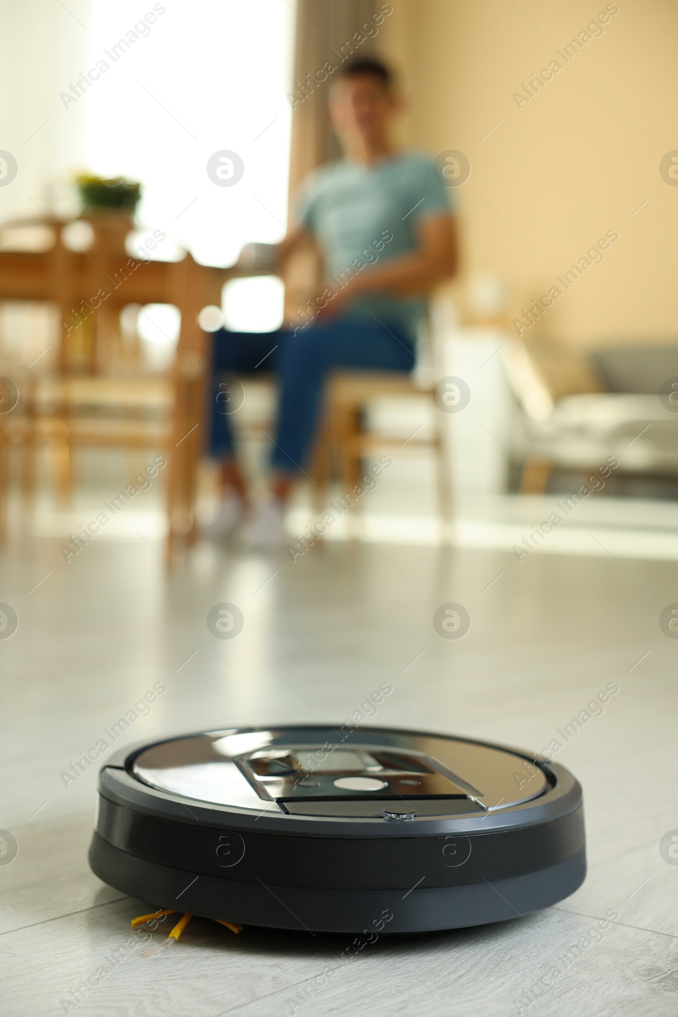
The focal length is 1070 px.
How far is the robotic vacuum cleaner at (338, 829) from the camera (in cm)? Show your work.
Endpoints: (95, 829), (585, 829)
Actual size ~ 27.5 cm
Size in pixels = 585 - 95 = 490 px
Distance = focal length * actual size / size in pixels = 1070 * 27.5 / 490 = 60.1 cm
